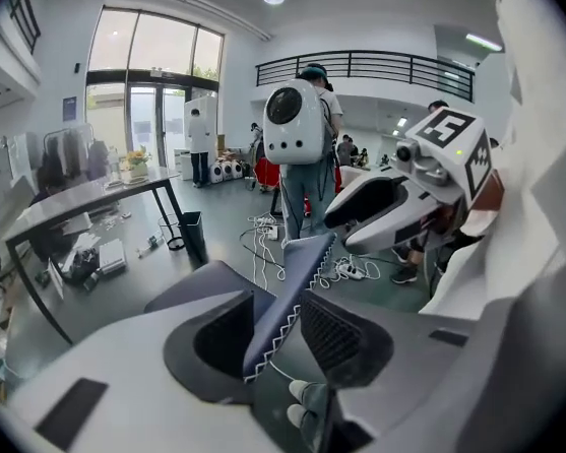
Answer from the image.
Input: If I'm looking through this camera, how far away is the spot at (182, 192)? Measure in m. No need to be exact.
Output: ~2.58 m.
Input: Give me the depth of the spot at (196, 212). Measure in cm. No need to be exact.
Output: ~134 cm.
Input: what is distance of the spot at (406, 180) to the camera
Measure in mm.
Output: ~141 mm.
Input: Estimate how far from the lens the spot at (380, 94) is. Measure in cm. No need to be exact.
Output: ~253 cm.
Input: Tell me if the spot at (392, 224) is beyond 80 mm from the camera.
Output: Yes.
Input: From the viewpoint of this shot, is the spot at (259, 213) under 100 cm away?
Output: No.
